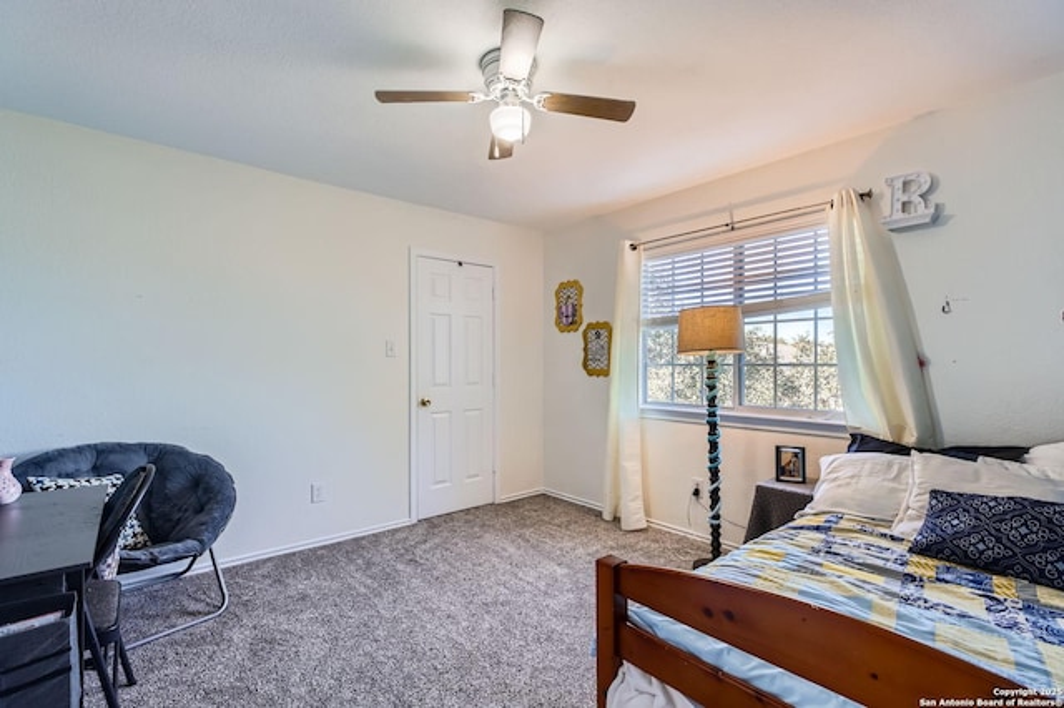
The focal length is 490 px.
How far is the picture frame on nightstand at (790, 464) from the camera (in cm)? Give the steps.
Endpoints: (790, 445), (790, 483)
Actual span ~ 21.2 cm
Span in the image = 483 - 445 = 38 px
Depth = focal length * actual span / span in the image = 490 * 21.2 / 38 = 273.4 cm
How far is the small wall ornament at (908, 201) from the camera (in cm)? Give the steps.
Endpoints: (911, 172), (911, 229)
Actual span ~ 28.0 cm
Span in the image = 229 - 172 = 57 px
Depth = focal length * actual span / span in the image = 490 * 28.0 / 57 = 240.7 cm
